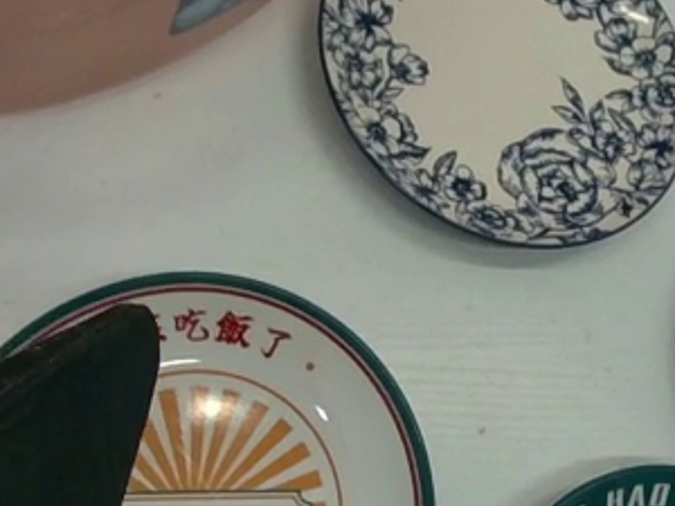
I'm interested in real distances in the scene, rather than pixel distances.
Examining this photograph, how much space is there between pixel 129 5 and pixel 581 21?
0.887 ft

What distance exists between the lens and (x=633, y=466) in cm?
39.8

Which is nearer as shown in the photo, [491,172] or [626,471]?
[626,471]

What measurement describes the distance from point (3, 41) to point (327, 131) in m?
0.159

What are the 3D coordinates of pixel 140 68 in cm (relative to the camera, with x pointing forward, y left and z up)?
(41.3, 8.9, 8.4)

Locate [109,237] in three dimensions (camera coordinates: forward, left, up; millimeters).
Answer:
(402, 99, 7)

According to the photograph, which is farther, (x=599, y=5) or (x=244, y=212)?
(x=599, y=5)

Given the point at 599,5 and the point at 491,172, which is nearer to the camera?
the point at 491,172

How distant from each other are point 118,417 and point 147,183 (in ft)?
0.929

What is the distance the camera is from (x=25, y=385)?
112 mm

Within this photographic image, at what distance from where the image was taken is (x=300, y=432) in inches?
15.38

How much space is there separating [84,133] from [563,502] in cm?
27.3

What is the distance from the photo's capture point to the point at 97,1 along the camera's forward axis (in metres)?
0.325

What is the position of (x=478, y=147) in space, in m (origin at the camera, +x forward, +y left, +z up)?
(0.454, -0.074, 0.055)

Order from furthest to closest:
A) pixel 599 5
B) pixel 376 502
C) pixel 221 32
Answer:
pixel 599 5
pixel 221 32
pixel 376 502

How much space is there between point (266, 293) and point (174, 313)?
0.039 meters

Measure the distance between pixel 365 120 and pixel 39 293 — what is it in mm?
168

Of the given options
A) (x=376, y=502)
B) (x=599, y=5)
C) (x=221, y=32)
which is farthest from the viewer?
(x=599, y=5)

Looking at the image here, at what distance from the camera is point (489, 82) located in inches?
18.42

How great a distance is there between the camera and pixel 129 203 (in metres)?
0.409

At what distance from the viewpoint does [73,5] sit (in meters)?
0.321

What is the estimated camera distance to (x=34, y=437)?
114 mm

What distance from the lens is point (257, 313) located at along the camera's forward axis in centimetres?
39.0
